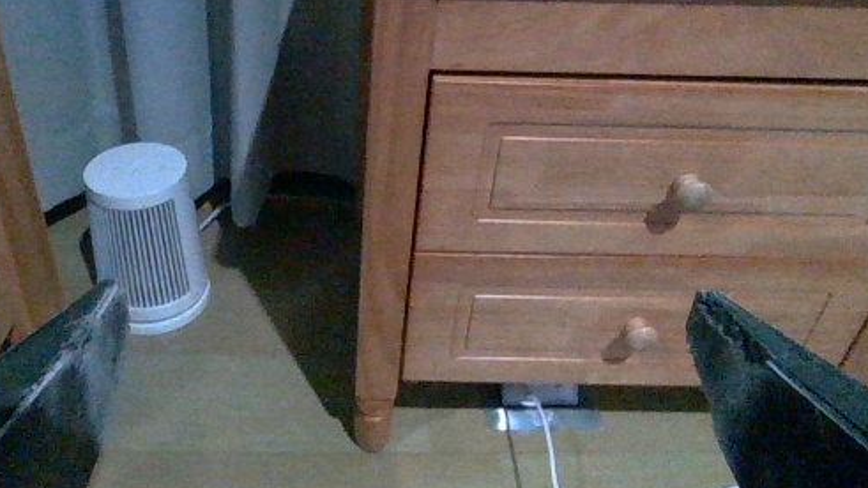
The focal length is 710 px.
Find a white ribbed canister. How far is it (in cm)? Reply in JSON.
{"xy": [142, 211], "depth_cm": 73.7}
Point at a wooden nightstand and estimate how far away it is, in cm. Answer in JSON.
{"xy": [640, 96], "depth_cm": 44.7}
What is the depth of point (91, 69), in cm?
85.9
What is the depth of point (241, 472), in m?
0.665
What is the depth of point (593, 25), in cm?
42.5
